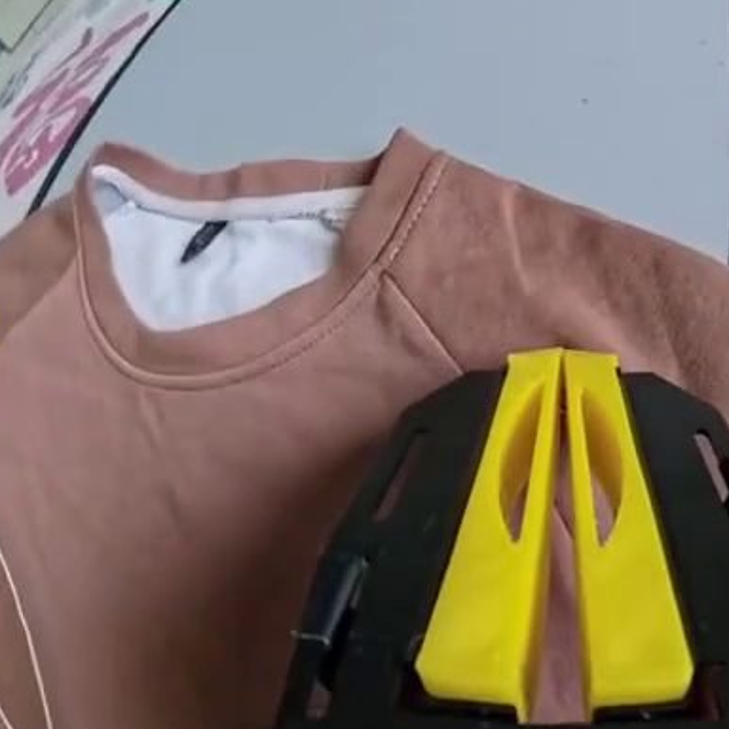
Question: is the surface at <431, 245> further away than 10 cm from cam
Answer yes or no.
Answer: yes

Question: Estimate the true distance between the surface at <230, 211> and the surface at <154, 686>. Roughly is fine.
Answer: around 29 cm

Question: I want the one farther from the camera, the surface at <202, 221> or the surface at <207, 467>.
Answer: the surface at <202, 221>

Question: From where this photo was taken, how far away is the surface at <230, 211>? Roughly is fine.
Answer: around 36 cm

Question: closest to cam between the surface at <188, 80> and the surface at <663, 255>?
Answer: the surface at <663, 255>

